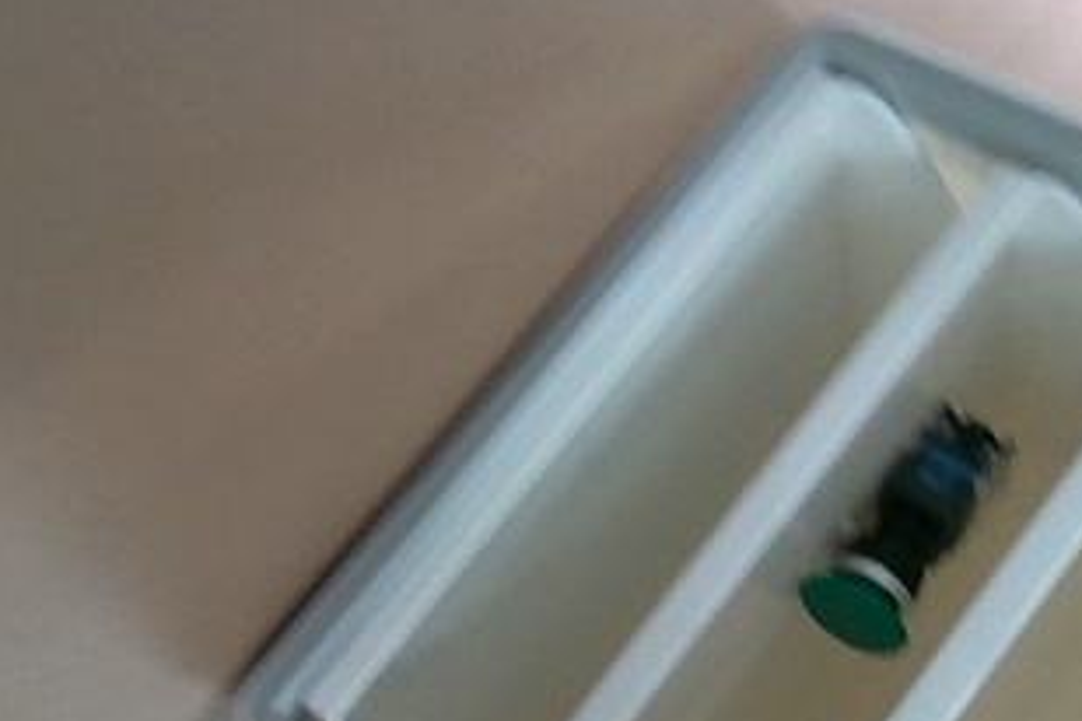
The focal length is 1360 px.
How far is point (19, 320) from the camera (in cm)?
25.5
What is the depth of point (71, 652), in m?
0.32
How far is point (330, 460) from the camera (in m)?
0.36
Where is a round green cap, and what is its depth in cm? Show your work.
Position in the image: (859, 610)
Edge pixels: (802, 584), (905, 636)
Size in pixels = √((905 - 802)² + (636 - 584)²) = 115 px
True size ≈ 3.6 cm
Depth = focal length · true size / size in pixels = 1360 · 3.6 / 115 = 42.6 cm
